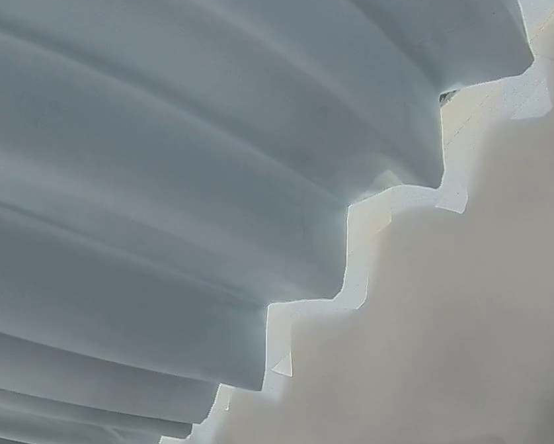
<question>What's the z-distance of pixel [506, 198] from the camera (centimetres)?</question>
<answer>~34.8 centimetres</answer>
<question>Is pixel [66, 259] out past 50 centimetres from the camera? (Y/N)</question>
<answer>N</answer>
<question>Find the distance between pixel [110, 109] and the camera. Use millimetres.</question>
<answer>~294 millimetres</answer>
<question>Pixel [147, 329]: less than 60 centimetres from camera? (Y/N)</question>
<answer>Y</answer>
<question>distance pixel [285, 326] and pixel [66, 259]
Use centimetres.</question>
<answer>~34.5 centimetres</answer>
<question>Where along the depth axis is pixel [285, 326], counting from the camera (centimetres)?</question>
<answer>~53.7 centimetres</answer>
